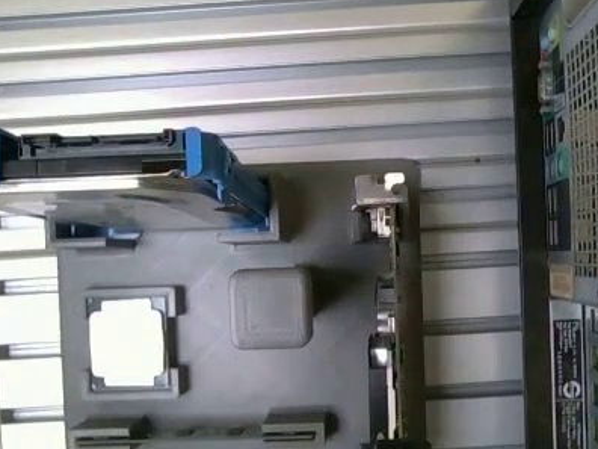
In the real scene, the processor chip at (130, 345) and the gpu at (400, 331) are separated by 15.9 cm, point to point.
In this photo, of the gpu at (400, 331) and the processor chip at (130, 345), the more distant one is the processor chip.
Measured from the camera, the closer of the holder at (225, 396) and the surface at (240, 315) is the surface at (240, 315).
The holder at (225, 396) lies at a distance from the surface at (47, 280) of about 13.3 cm.
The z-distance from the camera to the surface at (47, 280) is 38.0 cm.
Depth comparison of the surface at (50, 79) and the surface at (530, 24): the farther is the surface at (50, 79).
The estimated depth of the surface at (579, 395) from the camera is 31.9 cm.
